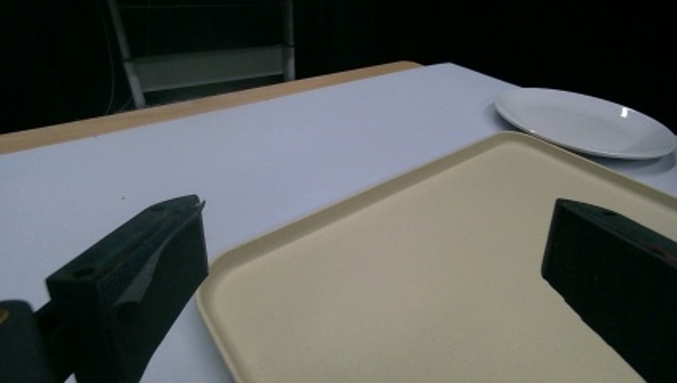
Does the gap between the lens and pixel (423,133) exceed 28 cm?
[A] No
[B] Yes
B

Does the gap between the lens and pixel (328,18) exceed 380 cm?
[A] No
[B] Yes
A

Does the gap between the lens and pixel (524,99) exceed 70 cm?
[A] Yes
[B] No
B

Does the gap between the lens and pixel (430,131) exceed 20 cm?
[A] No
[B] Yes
B

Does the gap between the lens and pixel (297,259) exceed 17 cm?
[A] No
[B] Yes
B

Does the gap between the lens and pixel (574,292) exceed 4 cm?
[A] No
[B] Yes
B

